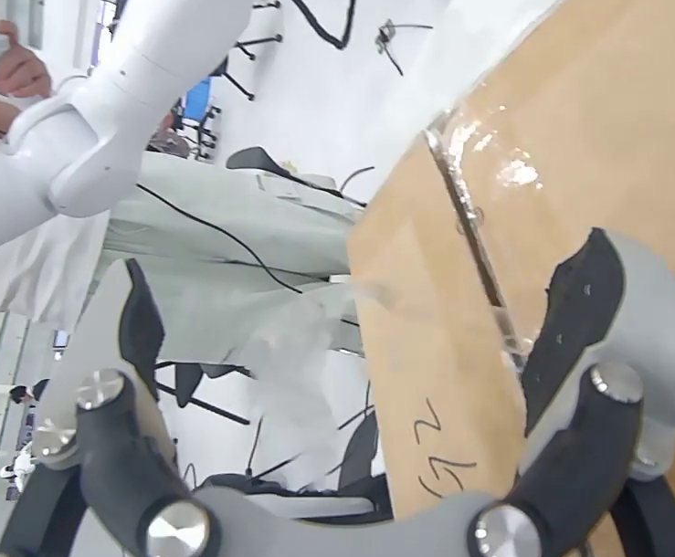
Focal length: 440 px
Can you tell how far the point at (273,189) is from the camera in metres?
0.791
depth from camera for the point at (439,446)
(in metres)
0.208
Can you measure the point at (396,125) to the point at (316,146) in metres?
1.618
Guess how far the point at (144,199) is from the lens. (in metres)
0.673
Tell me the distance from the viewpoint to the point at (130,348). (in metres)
0.094
